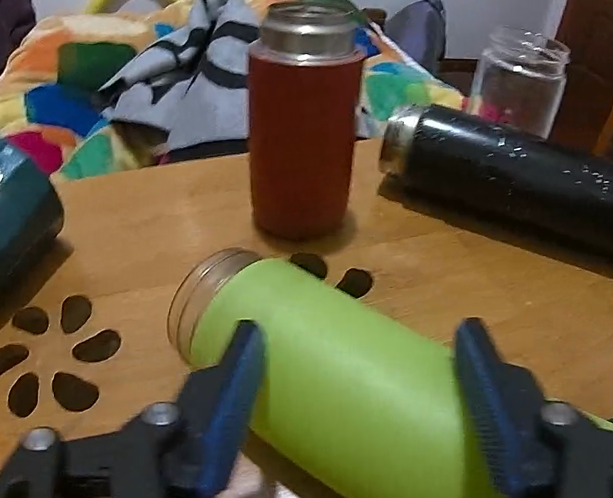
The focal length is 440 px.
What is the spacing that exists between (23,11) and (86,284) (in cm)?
84.8

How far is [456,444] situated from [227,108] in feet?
1.33

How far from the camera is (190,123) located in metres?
0.44

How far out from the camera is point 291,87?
0.19m

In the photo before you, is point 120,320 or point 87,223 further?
point 87,223

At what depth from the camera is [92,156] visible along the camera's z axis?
0.46m

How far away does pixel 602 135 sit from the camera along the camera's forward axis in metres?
1.28

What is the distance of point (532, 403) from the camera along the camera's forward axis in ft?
0.26

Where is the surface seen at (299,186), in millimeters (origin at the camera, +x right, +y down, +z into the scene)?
(-4, -33, 232)

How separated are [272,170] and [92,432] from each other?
15.8 centimetres

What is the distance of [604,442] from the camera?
5.9 cm

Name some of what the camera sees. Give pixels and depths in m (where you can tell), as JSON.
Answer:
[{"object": "round wooden table", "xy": [540, 315], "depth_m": 0.219}, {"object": "lime-green cup", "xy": [362, 400], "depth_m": 0.118}, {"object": "glass jar", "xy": [522, 87]}, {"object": "red flask", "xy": [301, 144], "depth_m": 0.215}, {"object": "black flask", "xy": [532, 194], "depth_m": 0.240}]

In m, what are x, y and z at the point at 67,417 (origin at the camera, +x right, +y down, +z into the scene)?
(-0.109, 0.076, 0.165)

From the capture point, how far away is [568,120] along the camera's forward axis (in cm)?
185.5

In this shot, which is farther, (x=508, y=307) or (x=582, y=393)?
(x=508, y=307)

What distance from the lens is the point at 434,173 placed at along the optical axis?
0.26 meters

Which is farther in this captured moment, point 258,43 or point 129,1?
point 129,1

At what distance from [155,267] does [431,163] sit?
0.580 feet
